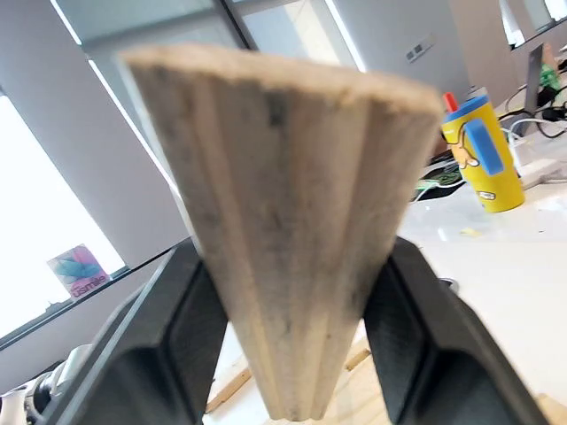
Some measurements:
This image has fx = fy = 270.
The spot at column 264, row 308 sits 7 cm from the camera.
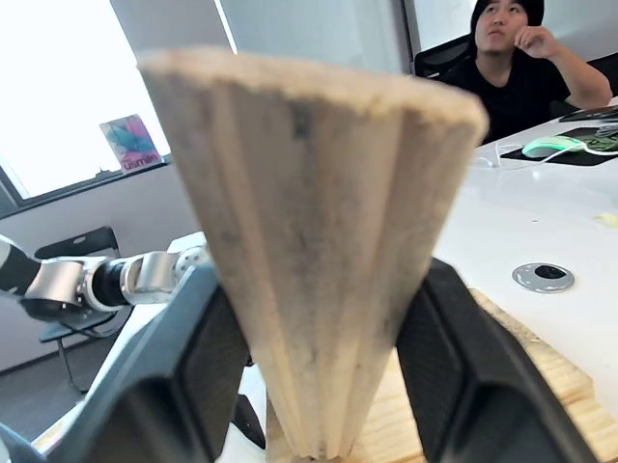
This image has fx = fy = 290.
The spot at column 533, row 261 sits 36 cm from the camera.
